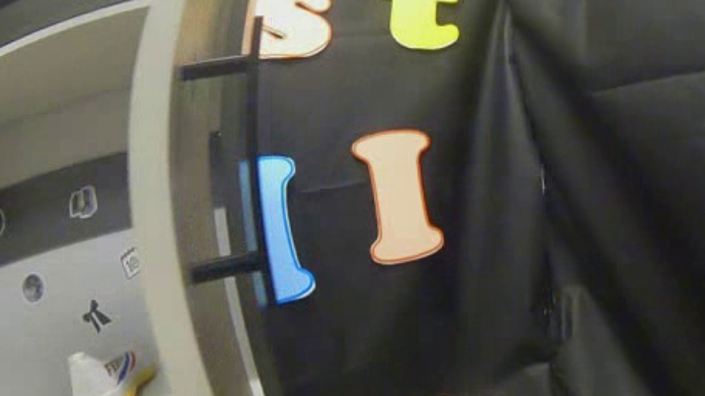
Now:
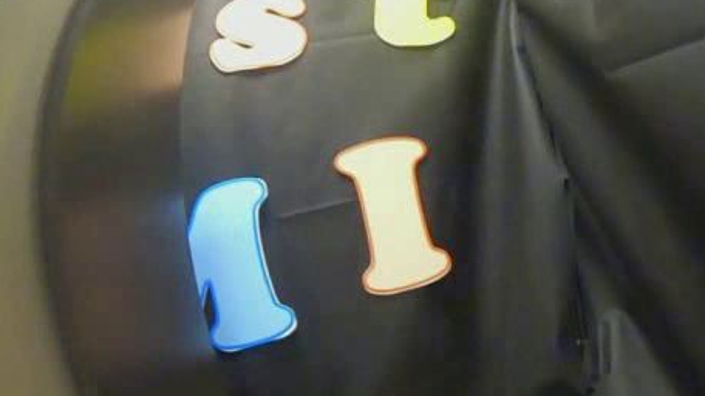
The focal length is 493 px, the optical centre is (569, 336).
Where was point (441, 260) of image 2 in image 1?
[436, 238]
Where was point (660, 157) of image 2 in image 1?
[629, 165]
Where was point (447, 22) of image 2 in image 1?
[452, 29]
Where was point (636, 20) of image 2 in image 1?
[622, 52]
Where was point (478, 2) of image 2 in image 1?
[478, 12]
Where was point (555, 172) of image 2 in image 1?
[534, 169]
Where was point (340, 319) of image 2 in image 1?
[349, 284]
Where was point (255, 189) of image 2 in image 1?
[285, 166]
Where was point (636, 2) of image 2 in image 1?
[624, 36]
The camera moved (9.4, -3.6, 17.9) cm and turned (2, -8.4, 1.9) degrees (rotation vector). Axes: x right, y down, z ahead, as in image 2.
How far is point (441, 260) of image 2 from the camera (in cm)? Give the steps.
Same point in image 1: (436, 238)
Lens distortion: too large to triangulate
Depth by eye ≈ 88.6 cm
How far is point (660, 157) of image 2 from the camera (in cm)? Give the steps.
Same point in image 1: (629, 165)
Lens distortion: too large to triangulate
Depth by eye ≈ 68.1 cm
